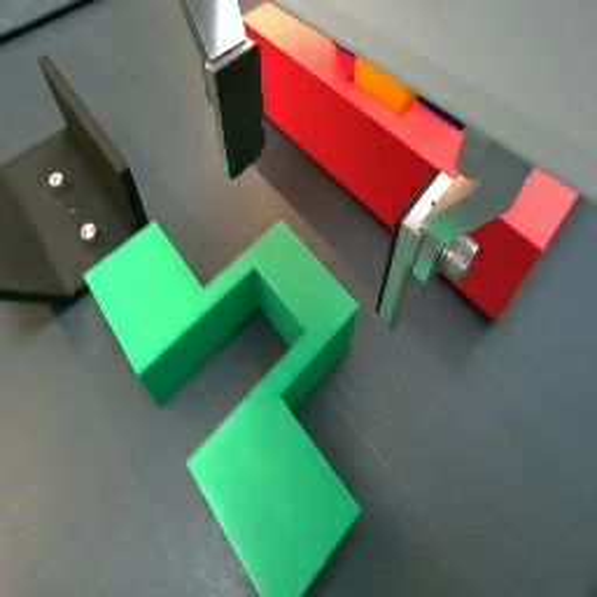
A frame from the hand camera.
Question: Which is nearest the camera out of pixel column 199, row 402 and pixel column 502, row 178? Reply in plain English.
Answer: Pixel column 502, row 178 is closer to the camera.

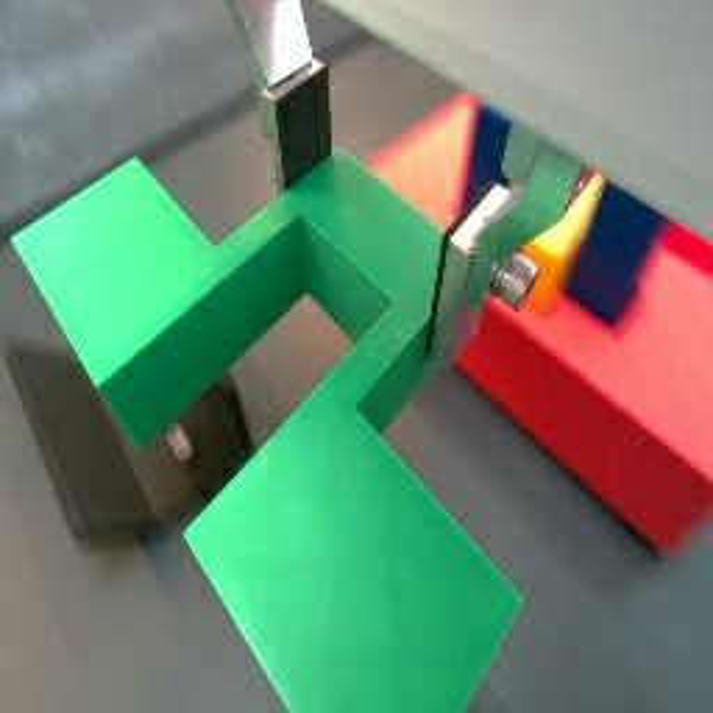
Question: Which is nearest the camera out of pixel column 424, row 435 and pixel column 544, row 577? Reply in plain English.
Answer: Pixel column 544, row 577 is closer to the camera.

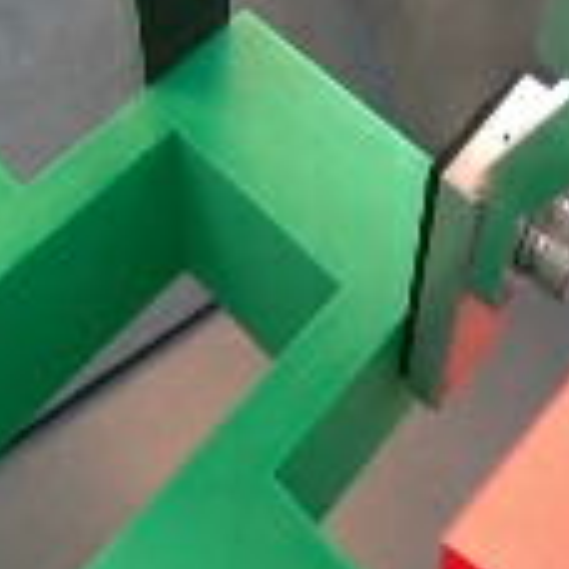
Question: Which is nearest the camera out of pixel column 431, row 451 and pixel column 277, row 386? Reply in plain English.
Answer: Pixel column 277, row 386 is closer to the camera.

